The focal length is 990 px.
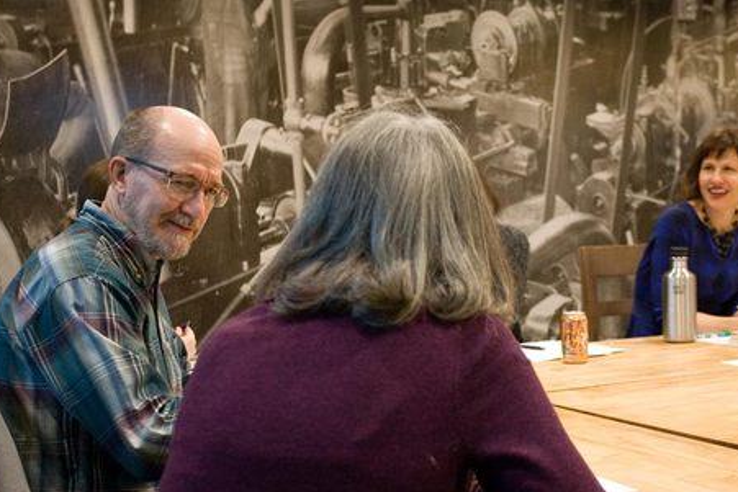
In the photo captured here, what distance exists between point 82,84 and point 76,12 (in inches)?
11.3

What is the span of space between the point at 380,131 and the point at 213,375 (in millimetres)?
344

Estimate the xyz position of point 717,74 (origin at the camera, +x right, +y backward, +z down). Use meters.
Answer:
(2.07, -5.84, -1.02)

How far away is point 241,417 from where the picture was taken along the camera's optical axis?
1.05m

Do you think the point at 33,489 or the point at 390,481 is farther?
the point at 33,489

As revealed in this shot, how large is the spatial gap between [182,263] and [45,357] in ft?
9.30

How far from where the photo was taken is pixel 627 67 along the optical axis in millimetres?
5495

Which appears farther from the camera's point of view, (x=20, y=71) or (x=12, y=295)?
(x=20, y=71)

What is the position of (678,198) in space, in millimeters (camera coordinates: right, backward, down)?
(1780, -5635, -274)

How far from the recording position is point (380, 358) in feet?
3.42

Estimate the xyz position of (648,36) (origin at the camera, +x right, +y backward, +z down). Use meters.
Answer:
(1.58, -5.57, -1.19)

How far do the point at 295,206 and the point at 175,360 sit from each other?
277 cm

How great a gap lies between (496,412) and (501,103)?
14.1ft

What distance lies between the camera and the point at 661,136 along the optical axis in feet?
18.4

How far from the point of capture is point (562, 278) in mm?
5356

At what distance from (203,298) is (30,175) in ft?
2.98

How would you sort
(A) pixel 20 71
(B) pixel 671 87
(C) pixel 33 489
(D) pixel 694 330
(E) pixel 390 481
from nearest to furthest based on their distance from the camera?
(E) pixel 390 481 → (C) pixel 33 489 → (D) pixel 694 330 → (A) pixel 20 71 → (B) pixel 671 87

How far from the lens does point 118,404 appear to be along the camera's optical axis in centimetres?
154

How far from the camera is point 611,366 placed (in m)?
2.54

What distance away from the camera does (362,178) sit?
1.16 metres

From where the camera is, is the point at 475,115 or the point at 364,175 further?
the point at 475,115

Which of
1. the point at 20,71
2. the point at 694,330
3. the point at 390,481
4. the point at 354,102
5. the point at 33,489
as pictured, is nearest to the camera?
the point at 390,481

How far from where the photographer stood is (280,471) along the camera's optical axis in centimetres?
102
